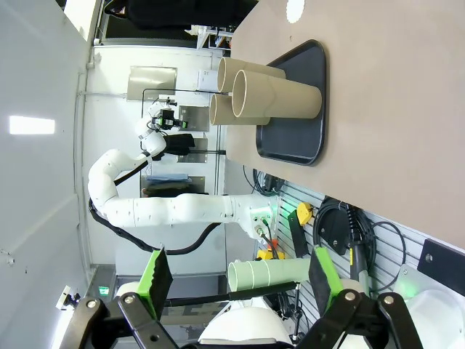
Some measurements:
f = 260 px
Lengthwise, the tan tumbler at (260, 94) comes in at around 17.1 centimeters.
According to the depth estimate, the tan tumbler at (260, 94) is 43.1 centimeters from the camera.
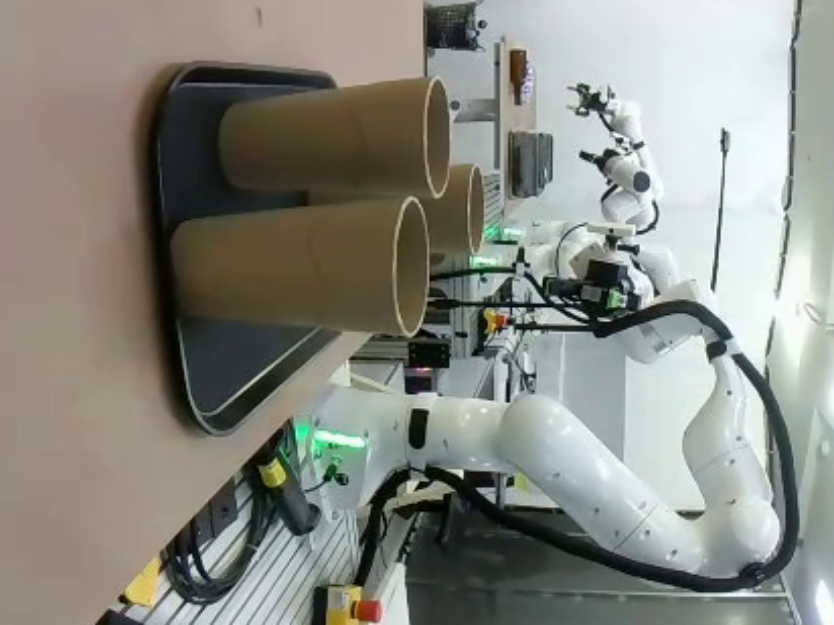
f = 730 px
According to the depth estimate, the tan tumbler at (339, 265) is 40.0 centimeters from the camera.
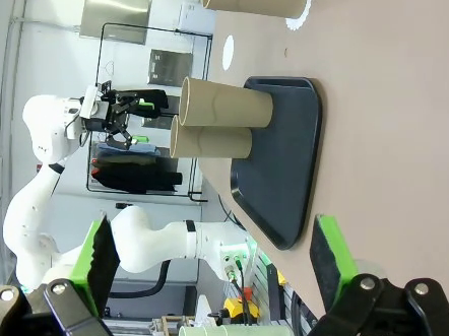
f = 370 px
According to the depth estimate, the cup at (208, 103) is 61.4 centimeters from the camera.
